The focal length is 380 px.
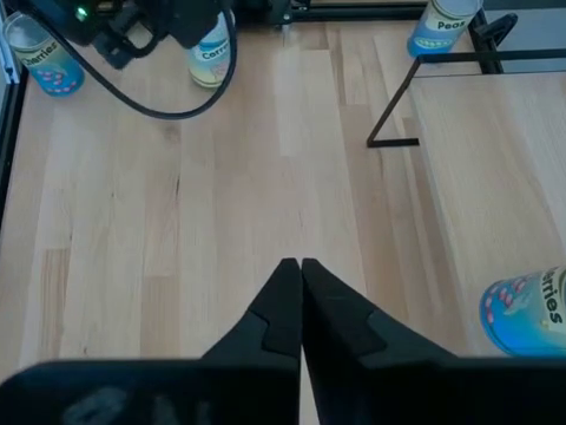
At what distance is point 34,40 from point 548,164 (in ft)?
2.025

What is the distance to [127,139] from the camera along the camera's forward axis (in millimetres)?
535

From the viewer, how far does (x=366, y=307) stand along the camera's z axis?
0.241ft

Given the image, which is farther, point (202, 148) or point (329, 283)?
point (202, 148)

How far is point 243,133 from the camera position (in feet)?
1.822

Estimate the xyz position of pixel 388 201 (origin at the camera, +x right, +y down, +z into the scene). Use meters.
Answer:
(0.145, -0.016, 0.539)

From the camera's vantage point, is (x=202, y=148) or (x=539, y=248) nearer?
(x=539, y=248)

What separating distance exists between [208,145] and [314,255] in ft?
0.710

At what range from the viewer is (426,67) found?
2.082 ft

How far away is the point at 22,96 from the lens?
54.6cm

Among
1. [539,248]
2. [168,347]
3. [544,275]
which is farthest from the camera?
[168,347]

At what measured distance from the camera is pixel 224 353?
5.6 cm

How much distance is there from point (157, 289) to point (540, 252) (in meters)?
0.415

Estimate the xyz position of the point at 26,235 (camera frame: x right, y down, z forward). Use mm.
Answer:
(-337, 30, 476)

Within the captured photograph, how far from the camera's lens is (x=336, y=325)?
0.068 meters

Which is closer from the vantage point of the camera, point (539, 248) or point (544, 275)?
point (544, 275)

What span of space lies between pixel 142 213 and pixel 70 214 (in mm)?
96

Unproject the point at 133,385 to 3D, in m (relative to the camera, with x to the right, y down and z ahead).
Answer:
(-0.013, 0.015, 0.033)

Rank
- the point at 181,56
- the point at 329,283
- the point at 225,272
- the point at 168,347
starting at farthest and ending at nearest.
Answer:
the point at 181,56 → the point at 225,272 → the point at 168,347 → the point at 329,283

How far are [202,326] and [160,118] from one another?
0.303m

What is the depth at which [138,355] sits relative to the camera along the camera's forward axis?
0.442 meters

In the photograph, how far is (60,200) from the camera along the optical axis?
49.6 cm

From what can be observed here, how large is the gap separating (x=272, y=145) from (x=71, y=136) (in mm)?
292
